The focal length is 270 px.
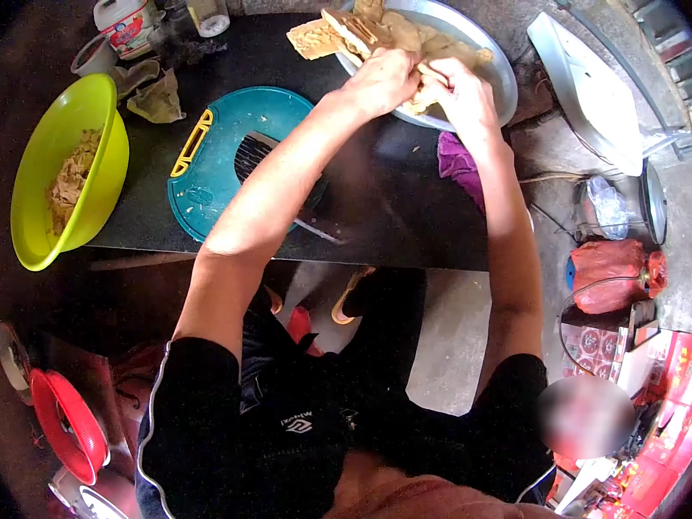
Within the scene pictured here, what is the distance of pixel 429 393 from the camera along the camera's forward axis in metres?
1.08

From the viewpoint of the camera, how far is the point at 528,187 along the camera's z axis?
3.933 ft

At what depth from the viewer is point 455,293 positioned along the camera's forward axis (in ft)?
3.70

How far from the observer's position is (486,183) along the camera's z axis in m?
0.27

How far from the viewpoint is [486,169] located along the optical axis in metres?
0.26

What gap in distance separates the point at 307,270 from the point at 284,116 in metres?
0.69

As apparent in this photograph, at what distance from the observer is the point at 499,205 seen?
0.27 metres

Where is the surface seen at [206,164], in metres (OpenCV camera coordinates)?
(-0.239, -0.163, 0.390)

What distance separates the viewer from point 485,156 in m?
0.25

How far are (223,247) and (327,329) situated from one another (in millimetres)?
856

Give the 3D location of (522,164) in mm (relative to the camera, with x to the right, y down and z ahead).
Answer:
(975, -523, 1166)

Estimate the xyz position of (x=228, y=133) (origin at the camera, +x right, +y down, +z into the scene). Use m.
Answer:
(-0.205, -0.220, 0.396)

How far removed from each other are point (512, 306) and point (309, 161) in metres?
0.28

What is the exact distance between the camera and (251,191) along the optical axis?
0.804 ft

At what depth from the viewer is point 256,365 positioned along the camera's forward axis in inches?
18.80

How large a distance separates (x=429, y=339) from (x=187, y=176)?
1.08m
